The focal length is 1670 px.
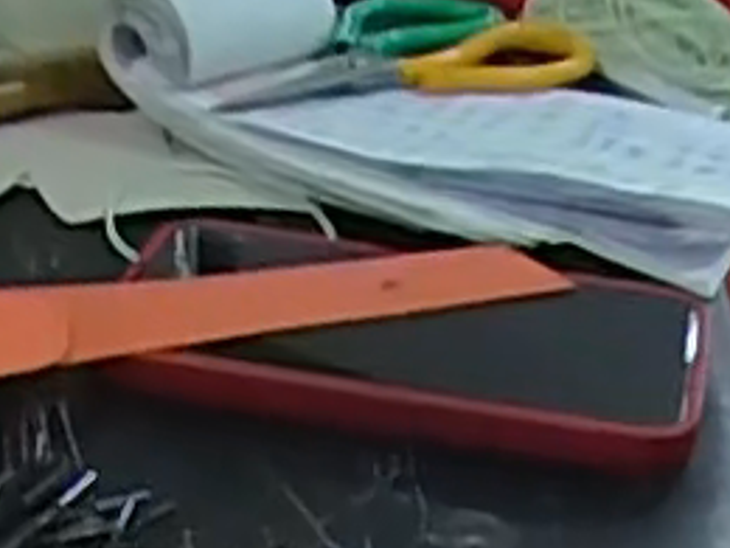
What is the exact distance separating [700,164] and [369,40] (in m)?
0.143

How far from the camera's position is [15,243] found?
1.747ft

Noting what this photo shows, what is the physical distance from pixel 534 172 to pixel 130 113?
141 millimetres

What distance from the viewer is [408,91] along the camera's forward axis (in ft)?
2.109

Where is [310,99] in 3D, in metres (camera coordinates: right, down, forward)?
(-0.019, -0.062, 0.600)

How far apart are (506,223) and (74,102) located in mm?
161

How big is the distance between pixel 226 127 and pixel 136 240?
2.35 inches

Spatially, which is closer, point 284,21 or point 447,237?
point 447,237

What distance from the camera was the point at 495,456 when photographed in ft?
1.394

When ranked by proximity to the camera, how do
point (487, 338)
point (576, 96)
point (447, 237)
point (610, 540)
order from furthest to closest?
point (576, 96) → point (447, 237) → point (487, 338) → point (610, 540)

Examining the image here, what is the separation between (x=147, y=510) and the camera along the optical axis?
335 mm

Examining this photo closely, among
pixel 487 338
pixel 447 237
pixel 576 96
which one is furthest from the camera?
pixel 576 96

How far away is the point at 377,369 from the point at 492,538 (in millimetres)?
62

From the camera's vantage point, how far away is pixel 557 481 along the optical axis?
41.9 cm

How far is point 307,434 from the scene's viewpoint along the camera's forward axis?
17.07 inches

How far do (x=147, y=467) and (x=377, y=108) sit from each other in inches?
8.84

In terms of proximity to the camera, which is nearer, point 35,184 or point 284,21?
point 35,184

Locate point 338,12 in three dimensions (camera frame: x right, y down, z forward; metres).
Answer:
(-0.010, -0.104, 0.667)

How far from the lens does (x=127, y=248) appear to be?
52.3cm

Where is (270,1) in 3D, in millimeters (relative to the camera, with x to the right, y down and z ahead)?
(-37, -108, 669)

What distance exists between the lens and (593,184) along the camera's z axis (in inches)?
21.37

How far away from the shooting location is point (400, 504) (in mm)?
411

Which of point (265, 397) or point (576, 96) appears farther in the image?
point (576, 96)
